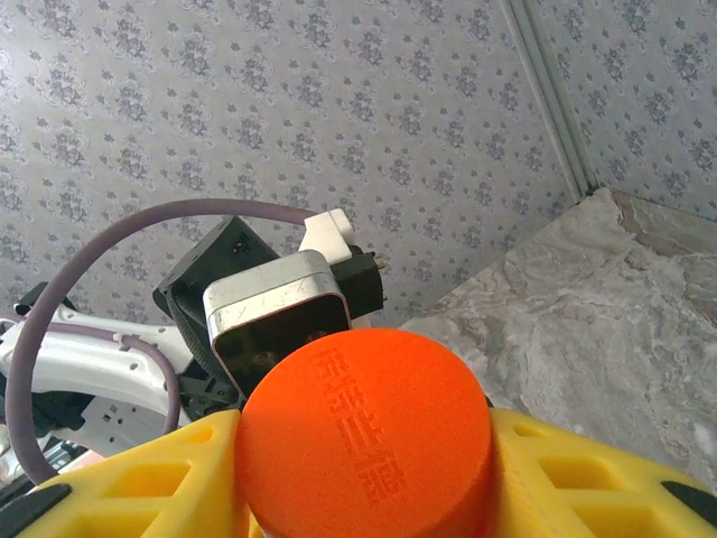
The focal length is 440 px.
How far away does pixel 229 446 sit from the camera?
80 millimetres

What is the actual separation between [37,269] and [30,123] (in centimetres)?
22.8

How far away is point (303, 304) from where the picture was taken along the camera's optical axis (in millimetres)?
129

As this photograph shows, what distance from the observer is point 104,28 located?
59.6cm

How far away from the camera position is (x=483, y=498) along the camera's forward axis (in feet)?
0.245

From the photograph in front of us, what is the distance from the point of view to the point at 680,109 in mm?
567

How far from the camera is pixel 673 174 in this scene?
645 millimetres

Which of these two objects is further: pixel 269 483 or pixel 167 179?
pixel 167 179

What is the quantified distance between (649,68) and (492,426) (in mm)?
670

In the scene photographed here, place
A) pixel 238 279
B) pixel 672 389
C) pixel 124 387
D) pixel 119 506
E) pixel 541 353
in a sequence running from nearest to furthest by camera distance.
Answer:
pixel 119 506, pixel 238 279, pixel 124 387, pixel 672 389, pixel 541 353

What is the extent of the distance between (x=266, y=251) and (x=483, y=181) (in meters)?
0.673

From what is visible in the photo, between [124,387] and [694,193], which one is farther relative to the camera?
[694,193]

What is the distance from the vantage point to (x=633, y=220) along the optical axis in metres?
0.698

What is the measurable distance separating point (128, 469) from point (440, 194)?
30.68 inches

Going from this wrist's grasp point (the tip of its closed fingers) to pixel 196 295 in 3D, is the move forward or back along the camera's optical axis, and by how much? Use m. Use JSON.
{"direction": "forward", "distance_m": 0.119}

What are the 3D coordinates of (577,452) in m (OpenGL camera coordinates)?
(0.036, -0.030, -0.071)

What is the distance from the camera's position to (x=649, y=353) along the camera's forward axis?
51.9cm

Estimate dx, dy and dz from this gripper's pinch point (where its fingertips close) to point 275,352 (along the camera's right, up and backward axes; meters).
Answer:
(-0.028, 0.009, -0.043)

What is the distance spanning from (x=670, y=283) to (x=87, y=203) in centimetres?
85.0

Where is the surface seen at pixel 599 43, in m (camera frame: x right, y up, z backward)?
(0.343, 0.324, -0.619)

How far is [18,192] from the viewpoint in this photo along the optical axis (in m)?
0.649

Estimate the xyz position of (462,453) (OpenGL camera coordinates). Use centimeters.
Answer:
(1.8, -3.2, -7.5)

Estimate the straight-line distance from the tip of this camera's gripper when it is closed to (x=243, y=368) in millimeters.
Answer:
57

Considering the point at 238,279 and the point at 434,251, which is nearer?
the point at 238,279

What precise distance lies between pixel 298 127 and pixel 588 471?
69.9 cm

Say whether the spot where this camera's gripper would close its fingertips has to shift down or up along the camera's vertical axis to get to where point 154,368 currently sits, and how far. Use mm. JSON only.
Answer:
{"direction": "down", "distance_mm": 33}

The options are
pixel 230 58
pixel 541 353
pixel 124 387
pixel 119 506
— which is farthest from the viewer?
pixel 230 58
